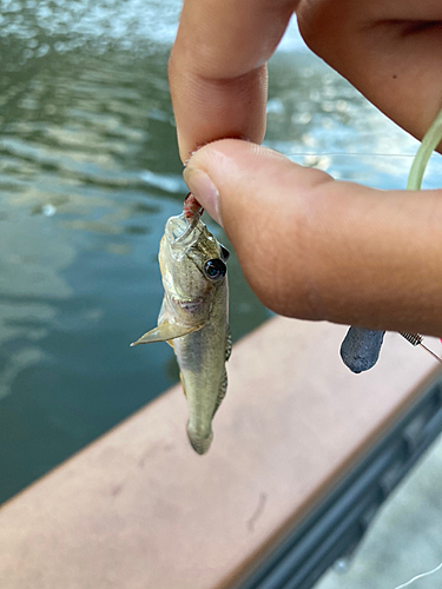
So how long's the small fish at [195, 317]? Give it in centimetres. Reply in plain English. Along its longest axis, the small fish at [195, 317] measures 3.8 cm.
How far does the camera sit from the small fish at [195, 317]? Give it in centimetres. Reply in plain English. Measured from the camera, the small fish at [195, 317] is 10.1 cm away.
